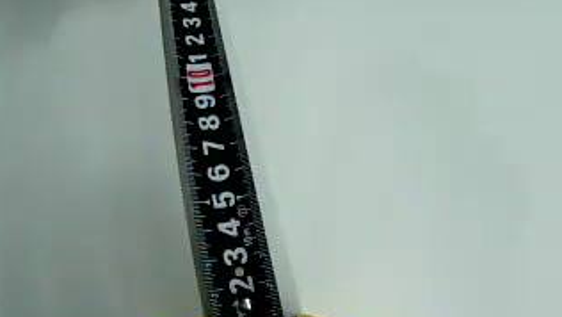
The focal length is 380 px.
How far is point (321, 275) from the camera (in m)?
0.133
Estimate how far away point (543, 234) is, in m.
0.132
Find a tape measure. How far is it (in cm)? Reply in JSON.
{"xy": [224, 218], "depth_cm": 12.0}
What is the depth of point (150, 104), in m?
0.160
